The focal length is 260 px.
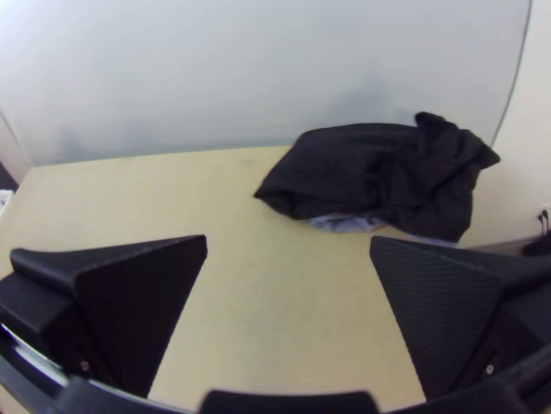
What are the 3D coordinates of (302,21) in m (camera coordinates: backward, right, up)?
(-0.386, 0.045, 0.330)

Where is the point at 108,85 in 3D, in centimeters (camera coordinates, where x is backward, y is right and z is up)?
(-52.3, -43.9, 29.4)

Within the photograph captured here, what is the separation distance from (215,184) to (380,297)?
31.3 cm

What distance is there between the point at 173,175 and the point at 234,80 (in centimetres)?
23.4

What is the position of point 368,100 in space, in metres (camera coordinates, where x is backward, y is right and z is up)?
(-0.500, 0.197, 0.224)

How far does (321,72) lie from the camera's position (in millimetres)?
466

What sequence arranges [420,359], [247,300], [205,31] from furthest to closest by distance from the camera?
[205,31] > [247,300] > [420,359]

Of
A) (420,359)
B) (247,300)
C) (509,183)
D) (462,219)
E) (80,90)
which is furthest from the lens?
(80,90)

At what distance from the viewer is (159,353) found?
0.238 feet

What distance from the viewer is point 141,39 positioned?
0.428 m

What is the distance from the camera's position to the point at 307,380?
0.243 metres

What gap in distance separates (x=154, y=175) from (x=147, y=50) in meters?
0.277

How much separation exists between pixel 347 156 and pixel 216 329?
0.271 m

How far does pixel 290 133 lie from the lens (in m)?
0.595

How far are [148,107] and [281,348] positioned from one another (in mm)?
599

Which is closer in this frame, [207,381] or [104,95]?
[207,381]

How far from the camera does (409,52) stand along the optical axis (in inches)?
15.59

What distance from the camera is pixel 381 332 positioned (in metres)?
0.260

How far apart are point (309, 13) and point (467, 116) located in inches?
17.29

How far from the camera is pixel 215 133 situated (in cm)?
61.9

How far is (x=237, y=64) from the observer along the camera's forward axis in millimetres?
471

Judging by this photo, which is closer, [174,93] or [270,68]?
[270,68]

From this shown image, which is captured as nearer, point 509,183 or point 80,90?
point 509,183
